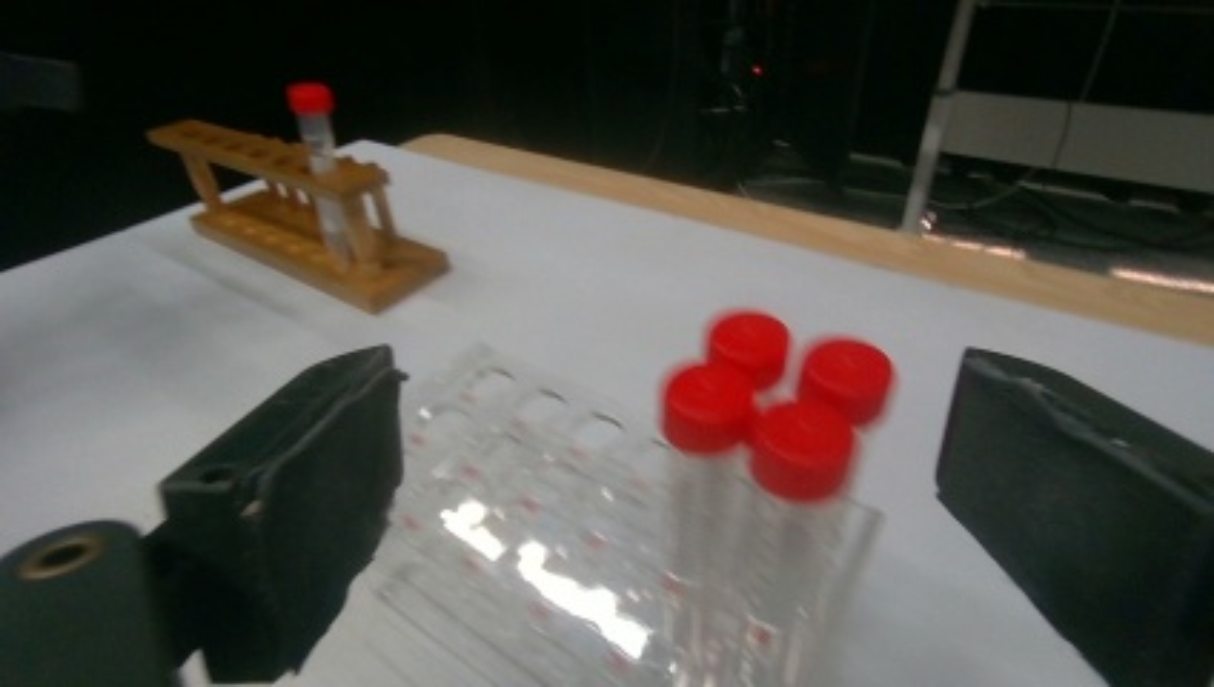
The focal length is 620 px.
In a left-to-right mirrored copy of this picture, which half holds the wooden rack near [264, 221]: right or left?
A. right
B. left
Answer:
A. right
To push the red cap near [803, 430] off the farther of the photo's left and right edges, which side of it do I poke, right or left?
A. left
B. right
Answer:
B. right
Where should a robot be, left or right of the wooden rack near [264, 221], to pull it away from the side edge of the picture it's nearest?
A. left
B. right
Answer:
B. right
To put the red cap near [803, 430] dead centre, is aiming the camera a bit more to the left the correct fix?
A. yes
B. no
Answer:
B. no
